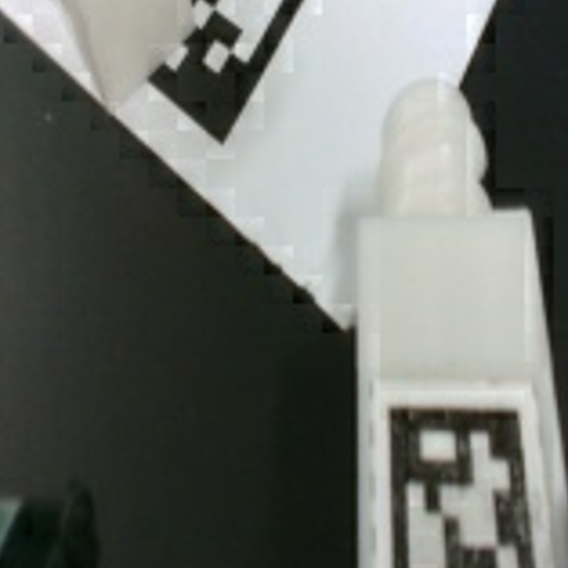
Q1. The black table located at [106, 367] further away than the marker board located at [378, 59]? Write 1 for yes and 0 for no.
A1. 0

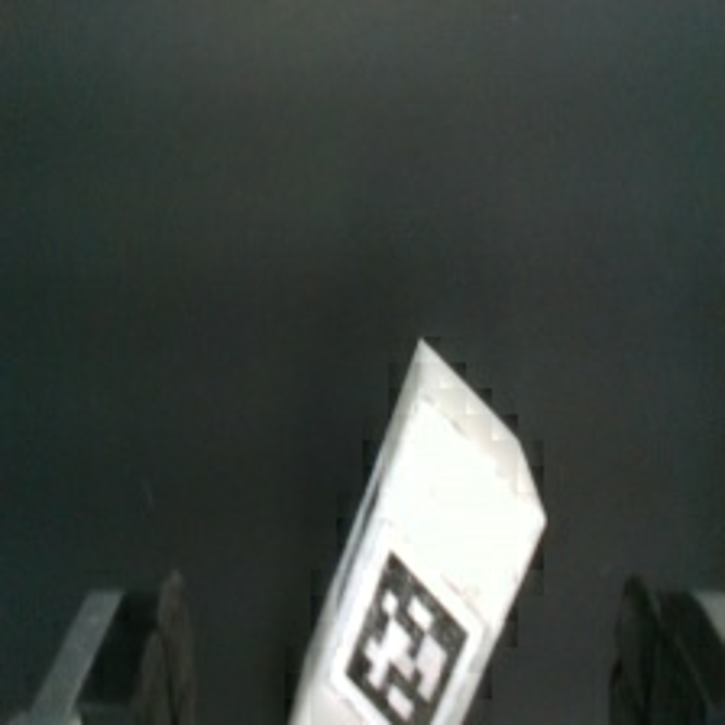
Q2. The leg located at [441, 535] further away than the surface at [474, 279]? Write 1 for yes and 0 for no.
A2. 0

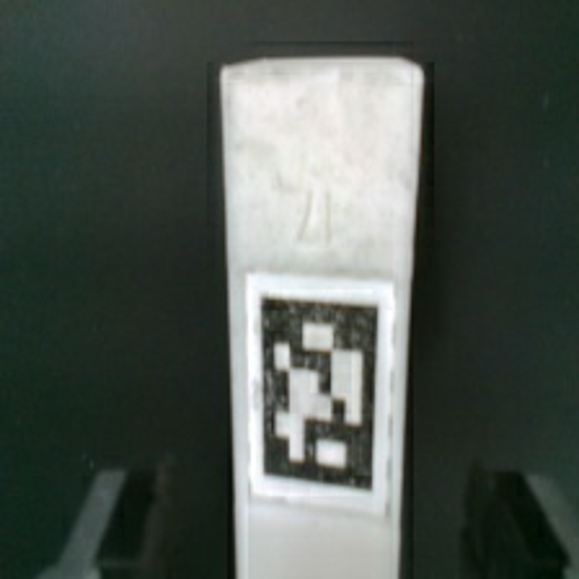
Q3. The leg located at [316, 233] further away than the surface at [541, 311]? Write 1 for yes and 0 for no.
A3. 0

